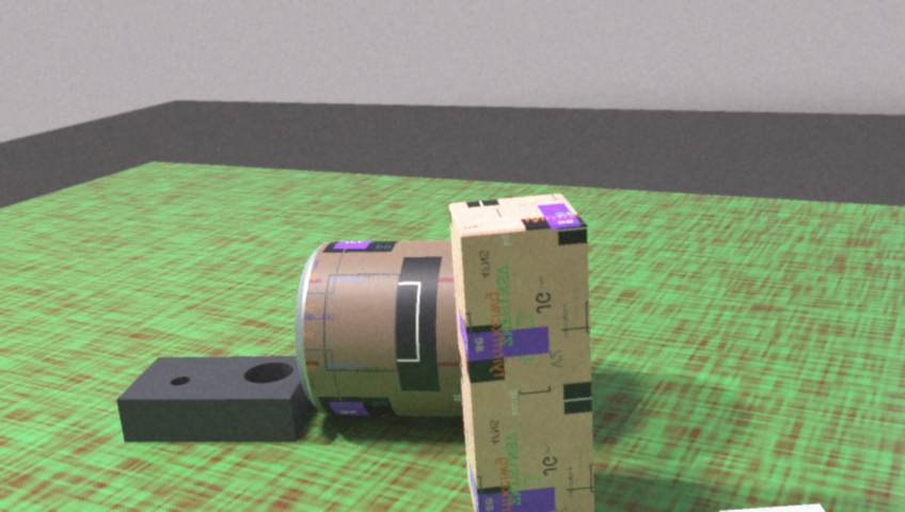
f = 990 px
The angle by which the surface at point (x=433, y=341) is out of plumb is 15 degrees.
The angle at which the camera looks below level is 18 degrees.
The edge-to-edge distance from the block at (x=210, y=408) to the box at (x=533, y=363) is 8.1 centimeters.
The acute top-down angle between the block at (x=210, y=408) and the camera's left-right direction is 7 degrees.
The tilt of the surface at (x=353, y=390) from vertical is 21 degrees.
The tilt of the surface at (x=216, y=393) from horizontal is 1 degree.
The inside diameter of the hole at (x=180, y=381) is 0.9 centimeters.
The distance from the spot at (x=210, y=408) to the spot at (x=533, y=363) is 15.8 centimeters.
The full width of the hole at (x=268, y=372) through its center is 2.1 centimeters.
